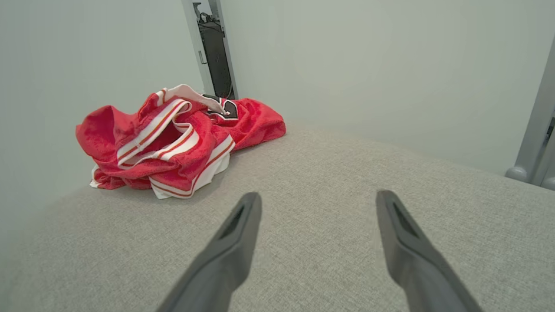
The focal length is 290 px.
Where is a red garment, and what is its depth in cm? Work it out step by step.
Location: (187, 122)
Edge pixels: (95, 167), (276, 113)
Apparent size = √((276 − 95)² + (167 − 113)²) = 189 px
Physical size ≈ 26.4 cm
Distance = focal length × physical size ÷ apparent size = 290 × 26.4 ÷ 189 = 40.5 cm
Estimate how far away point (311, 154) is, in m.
0.424
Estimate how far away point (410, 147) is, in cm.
74.5
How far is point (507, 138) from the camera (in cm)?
59.0
